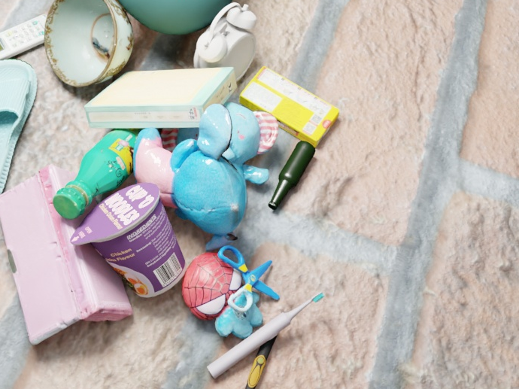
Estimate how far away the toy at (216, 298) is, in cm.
96.3
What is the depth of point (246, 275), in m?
0.95
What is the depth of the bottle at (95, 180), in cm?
99.9
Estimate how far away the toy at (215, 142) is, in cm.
104.8
